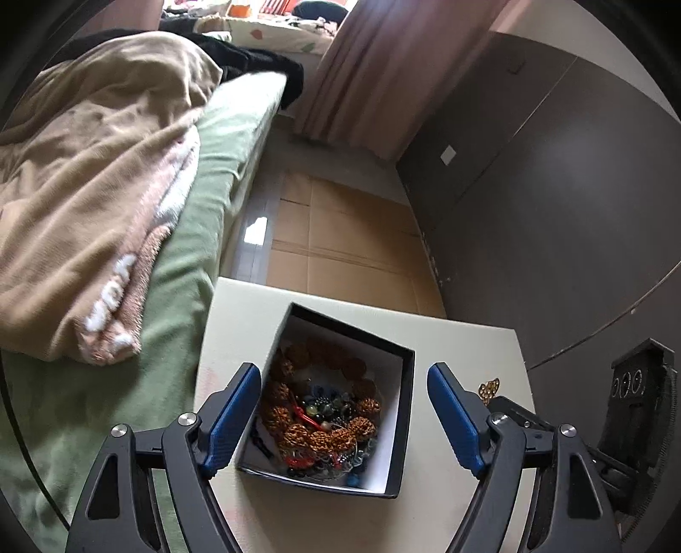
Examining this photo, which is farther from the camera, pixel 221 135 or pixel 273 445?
pixel 221 135

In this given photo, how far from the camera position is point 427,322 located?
1.001 feet

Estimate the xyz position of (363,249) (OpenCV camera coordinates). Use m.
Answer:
(0.081, -0.179, 1.008)

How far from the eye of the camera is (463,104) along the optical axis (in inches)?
37.95

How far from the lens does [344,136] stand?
1.309m

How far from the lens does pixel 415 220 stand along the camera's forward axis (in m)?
1.289

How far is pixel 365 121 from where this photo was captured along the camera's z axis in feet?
4.009

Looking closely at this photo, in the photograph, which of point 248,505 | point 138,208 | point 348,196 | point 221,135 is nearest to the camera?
point 248,505

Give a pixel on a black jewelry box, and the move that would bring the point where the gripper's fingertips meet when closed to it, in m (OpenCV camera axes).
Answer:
(404, 421), offset (0.044, 0.054, 0.037)

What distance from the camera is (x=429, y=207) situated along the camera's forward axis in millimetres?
1196

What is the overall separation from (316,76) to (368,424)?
1.418m

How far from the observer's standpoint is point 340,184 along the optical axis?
3.928ft

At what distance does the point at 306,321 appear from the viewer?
189 millimetres

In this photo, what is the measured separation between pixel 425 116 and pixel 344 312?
147.3cm

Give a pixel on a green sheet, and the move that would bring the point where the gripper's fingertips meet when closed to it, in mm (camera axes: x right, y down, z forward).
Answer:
(200, 221), offset (-164, -121, 133)

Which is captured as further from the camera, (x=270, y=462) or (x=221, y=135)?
(x=221, y=135)

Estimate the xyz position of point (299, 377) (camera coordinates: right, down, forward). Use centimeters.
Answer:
(-3.3, 6.1, 18.8)

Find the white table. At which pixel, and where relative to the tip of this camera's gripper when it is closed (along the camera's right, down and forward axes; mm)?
(464, 340), offset (160, 24, 183)

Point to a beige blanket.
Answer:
[94,179]

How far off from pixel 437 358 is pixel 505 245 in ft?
2.307

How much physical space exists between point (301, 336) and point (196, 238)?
169 millimetres

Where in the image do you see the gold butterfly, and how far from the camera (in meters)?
(490,387), 0.188 meters
